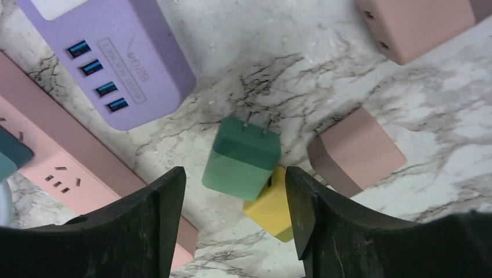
<question>side-to-side offset of the teal plug at (245,153) from fingertips
No need to be exact.</question>
<answer>5 mm to the right, more or less.</answer>
<question>side-to-side offset of the pink power strip at (74,168) from fingertips
No need to be exact.</question>
<answer>106 mm to the left, more or less.</answer>
<question>side-to-side offset of the yellow plug at (267,211) from fingertips
No need to be exact.</question>
<answer>20 mm to the right, more or less.</answer>
<question>How far ahead of the fingertips, along the gripper's axis, is the pink power strip at (74,168)? No need to be exact.</question>
<answer>Roughly 10 mm ahead of the tips.</answer>
<question>How far forward is the teal plug at (245,153), measured from the fingertips along where the gripper points? No need to be exact.</question>
<answer>Still 10 mm.</answer>
